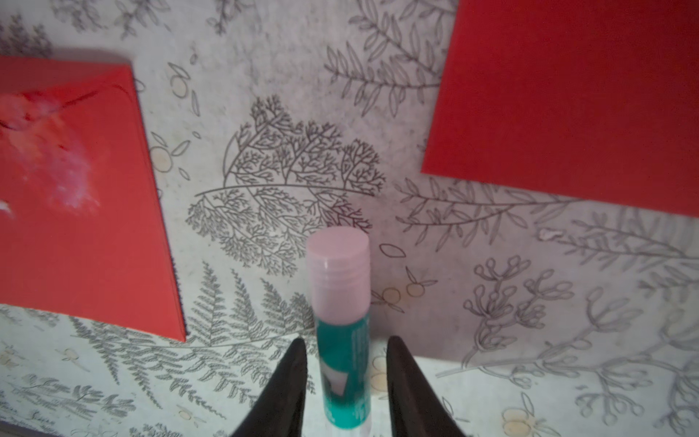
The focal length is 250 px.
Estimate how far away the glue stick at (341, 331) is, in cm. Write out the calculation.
True size ≈ 1.8 cm
Endpoints: (316, 332), (368, 331)
Size in the image = sqrt((368 - 316)^2 + (332 - 331)^2) = 52 px
Depth = focal length * true size / size in the image = 250 * 1.8 / 52 = 8.7 cm
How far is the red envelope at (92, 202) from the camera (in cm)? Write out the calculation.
True size ≈ 10.5 cm
Endpoints: (92, 63), (92, 319)
Size in the image = 319 - 63 = 256 px
Depth = focal length * true size / size in the image = 250 * 10.5 / 256 = 10.3 cm
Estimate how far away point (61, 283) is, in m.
0.109
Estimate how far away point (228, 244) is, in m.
0.097
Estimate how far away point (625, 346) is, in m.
0.092
